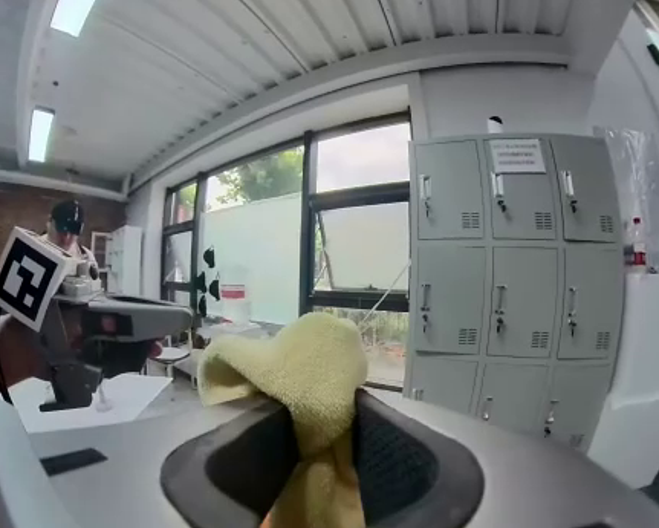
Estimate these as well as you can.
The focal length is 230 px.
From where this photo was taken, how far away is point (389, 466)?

Roughly 2.6 inches

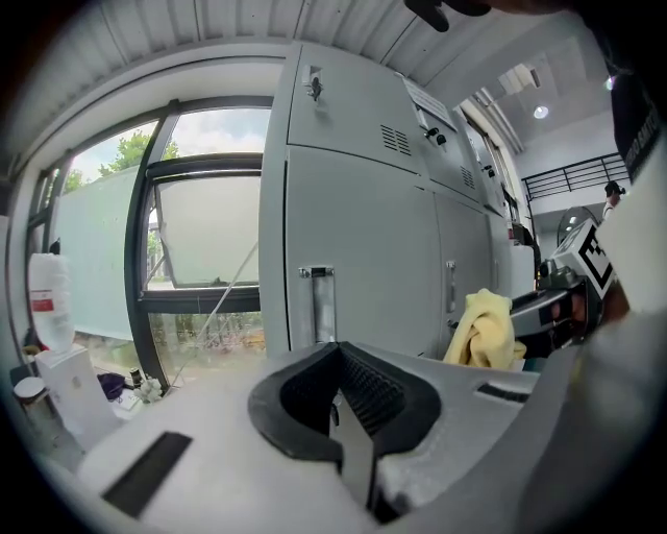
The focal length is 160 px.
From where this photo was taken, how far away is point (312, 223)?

Roughly 7.3 inches

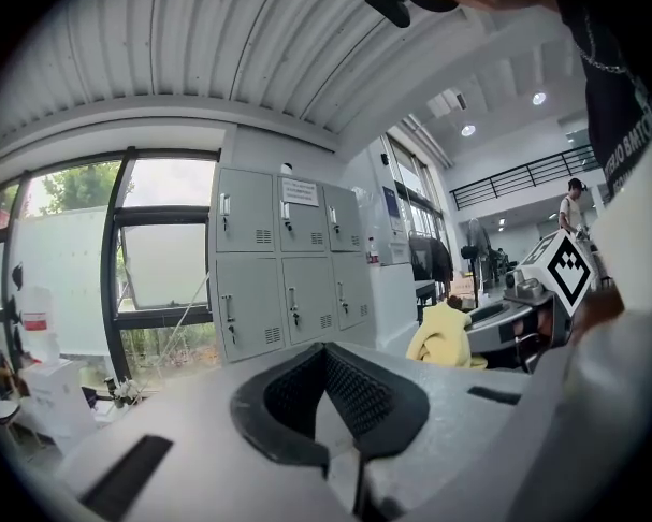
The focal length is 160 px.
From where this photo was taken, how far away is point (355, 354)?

Roughly 3.4 inches

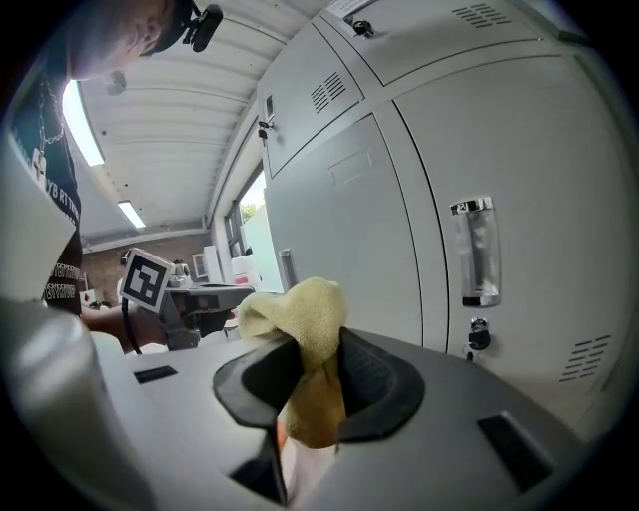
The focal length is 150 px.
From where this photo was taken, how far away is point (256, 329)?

Roughly 4.0 inches

